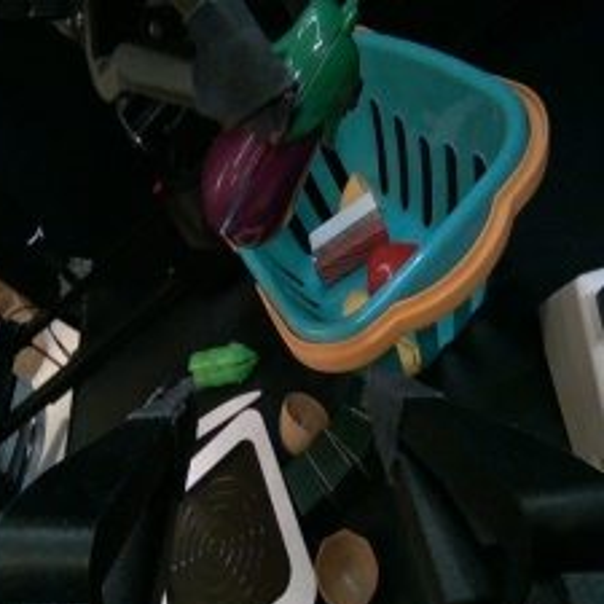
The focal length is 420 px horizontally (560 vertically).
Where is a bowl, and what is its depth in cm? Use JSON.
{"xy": [347, 570], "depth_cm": 34.3}
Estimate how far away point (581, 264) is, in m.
0.355
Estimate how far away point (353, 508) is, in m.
0.375
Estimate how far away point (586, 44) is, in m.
0.458
